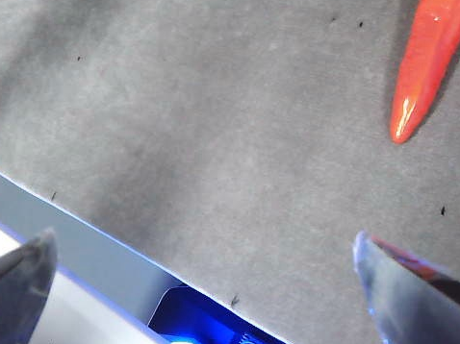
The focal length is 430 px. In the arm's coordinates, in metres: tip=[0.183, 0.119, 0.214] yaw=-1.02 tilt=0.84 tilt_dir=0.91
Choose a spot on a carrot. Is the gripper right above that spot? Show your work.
Carrot: at (433, 42)
Spot straight below the gripper: (312, 303)
Gap right in the picture: about 0.104 m
Gap up in the picture: about 0.167 m
Picture right, in the arm's axes = (cos(yaw), sin(yaw)) = (cos(-1.02), sin(-1.02)) = (0.523, -0.852)
Picture up, in the arm's axes = (-sin(yaw), cos(yaw)) = (0.852, 0.523)
Move = gap right * picture right + gap up * picture up = 0.104 * (0.523, -0.852) + 0.167 * (0.852, 0.523) = (0.197, -0.001) m
New position = tip + move = (0.183, 0.119) + (0.197, -0.001) = (0.380, 0.118) m
Length of the move = sqrt(0.197^2 + (-0.001)^2) = 0.197 m
Lined up (within 0.02 m)? 0.197 >= 0.02, so no
